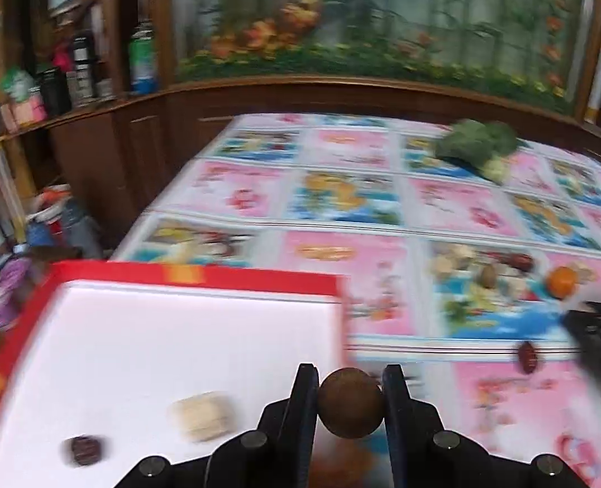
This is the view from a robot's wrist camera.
Which has the lower depth value, the brown fruit at (351,403) or the spot at pixel (271,77)?
Answer: the brown fruit at (351,403)
If I'm looking through this camera, how far away is the spot at pixel (331,258)?
Answer: roughly 32.0 centimetres
Check: the spot at pixel (257,50) nearer than 300 centimetres to camera? Answer yes or no.
Answer: yes
